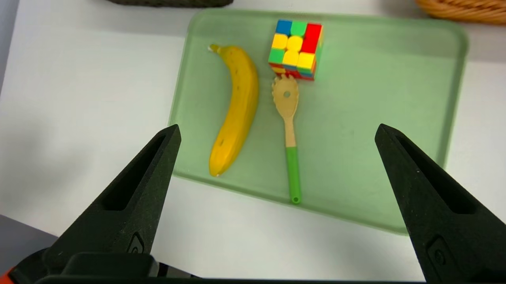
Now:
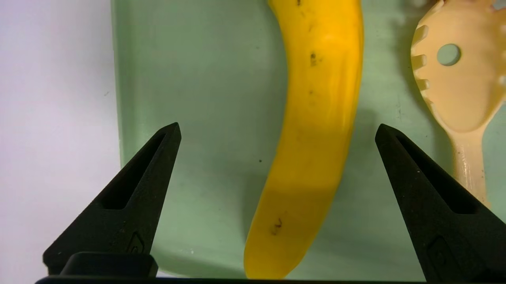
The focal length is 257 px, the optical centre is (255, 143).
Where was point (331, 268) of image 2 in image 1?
[246, 178]
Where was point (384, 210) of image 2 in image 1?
[266, 150]
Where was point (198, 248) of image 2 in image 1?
[191, 169]
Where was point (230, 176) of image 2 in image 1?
[210, 135]
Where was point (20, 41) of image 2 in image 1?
[137, 75]
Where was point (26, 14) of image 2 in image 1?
[143, 66]
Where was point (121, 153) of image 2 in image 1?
[167, 124]
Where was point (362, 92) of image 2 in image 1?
[261, 105]
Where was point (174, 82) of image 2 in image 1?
[195, 96]
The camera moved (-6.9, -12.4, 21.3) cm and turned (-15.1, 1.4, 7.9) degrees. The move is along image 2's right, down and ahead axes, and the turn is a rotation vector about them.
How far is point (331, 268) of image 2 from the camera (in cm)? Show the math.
Match in image 1: (246, 178)
Lens distortion: small
Corrected for the turn = (246, 178) rotated by (15.1, -1.4, -7.9) degrees = (240, 111)
Parallax in y = 111 - 268 = -157 px
Pixels from centre = 111 - 143 = -32 px
Depth = (focal length * move down - pixels from centre * move ahead) / parallax = (257 * (-12.4) - (-32) * 21.3) / (-157) = (-3186.8 - (-681.6)) / (-157) = -2505.2 / (-157) = 16.0 cm
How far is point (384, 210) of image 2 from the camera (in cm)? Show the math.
Match in image 1: (266, 150)
Lens distortion: small
Corrected for the turn = (266, 150) rotated by (15.1, -1.4, -7.9) degrees = (256, 80)
Parallax in y = 80 - 210 = -130 px
Pixels from centre = 80 - 143 = -63 px
Depth = (focal length * move down - pixels from centre * move ahead) / parallax = (257 * (-12.4) - (-63) * 21.3) / (-130) = (-3186.8 - (-1341.9)) / (-130) = -1844.9 / (-130) = 14.2 cm
